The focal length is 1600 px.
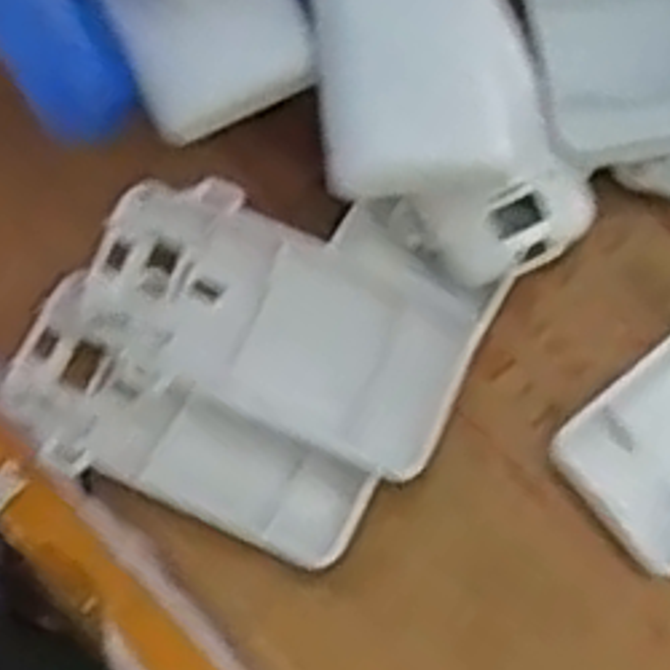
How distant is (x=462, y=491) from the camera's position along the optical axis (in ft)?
1.357

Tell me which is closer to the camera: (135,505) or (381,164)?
(381,164)

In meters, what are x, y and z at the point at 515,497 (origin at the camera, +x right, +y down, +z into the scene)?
(0.046, 0.042, 0.411)

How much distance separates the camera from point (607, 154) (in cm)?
39.6

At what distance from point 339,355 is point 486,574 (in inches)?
2.65

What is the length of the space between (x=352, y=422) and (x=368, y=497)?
20 millimetres

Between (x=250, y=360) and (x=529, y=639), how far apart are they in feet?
0.322

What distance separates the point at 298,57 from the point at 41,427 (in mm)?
112

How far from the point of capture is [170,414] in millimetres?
416

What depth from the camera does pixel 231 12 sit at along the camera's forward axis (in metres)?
0.384

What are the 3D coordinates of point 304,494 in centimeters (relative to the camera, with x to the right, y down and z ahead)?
(-0.7, 4.0, 40.4)

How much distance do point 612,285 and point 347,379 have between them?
78 millimetres

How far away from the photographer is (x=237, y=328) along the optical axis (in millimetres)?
405

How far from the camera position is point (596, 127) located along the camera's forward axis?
39.4 centimetres

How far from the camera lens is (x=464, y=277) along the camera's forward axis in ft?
1.336

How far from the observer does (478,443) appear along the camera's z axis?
416 millimetres

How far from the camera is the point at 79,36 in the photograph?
0.366 m

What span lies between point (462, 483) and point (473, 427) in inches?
0.58

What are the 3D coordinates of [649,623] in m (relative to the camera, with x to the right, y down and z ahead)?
(0.079, 0.072, 0.400)
